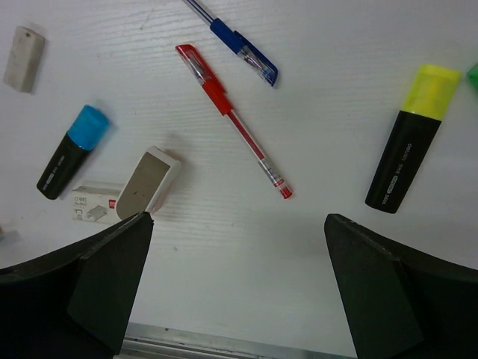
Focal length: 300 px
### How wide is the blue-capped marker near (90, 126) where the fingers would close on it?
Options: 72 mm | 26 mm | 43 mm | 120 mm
26 mm

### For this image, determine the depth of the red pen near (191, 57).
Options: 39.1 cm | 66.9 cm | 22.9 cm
22.9 cm

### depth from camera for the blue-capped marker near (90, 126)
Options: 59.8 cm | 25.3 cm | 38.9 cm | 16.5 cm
25.3 cm

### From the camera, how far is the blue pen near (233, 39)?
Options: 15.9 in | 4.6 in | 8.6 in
8.6 in

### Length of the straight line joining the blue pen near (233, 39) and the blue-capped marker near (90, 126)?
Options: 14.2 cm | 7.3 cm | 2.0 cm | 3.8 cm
14.2 cm

